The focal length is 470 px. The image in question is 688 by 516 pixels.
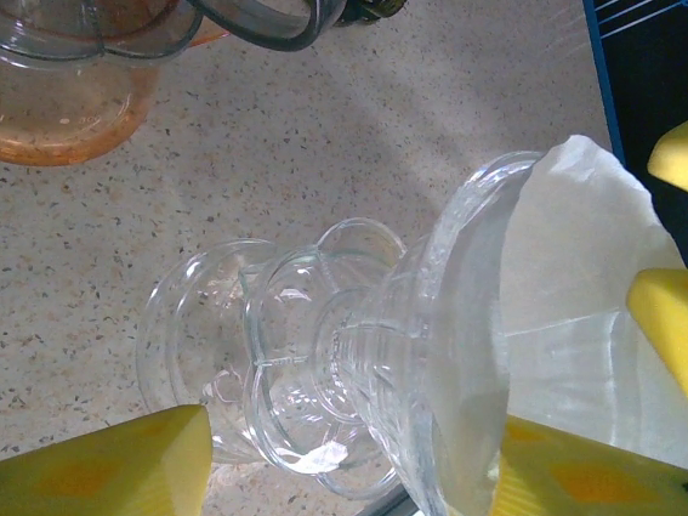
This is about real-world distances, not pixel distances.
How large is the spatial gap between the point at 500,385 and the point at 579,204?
0.065 m

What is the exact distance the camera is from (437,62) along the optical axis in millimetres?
383

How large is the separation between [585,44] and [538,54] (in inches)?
5.17

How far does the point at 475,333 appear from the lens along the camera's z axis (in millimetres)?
82

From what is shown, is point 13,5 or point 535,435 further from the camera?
point 13,5

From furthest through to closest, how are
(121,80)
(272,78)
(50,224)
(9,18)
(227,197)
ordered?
(272,78)
(227,197)
(121,80)
(50,224)
(9,18)

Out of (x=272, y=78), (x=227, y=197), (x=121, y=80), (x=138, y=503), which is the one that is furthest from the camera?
(x=272, y=78)

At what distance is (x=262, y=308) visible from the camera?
0.255 meters

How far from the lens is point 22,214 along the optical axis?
19.1 cm

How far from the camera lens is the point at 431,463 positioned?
0.082 meters

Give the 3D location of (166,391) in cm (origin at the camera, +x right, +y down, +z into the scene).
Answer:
(-8.4, 6.3, 22.0)

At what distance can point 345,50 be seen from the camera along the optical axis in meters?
0.319

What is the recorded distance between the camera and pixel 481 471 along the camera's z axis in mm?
79

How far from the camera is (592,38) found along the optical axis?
23.67 inches

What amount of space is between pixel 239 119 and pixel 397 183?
125 millimetres

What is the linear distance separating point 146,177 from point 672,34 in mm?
641

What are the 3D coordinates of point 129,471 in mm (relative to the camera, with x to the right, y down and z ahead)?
(-30, 30, 64)

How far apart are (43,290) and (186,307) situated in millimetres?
63

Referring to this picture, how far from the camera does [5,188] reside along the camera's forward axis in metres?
0.188

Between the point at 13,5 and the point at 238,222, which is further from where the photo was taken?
the point at 238,222

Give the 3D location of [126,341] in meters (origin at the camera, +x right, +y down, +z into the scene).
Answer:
(-0.099, 0.038, 0.212)

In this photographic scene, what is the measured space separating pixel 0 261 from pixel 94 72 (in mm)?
94

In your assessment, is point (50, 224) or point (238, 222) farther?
point (238, 222)
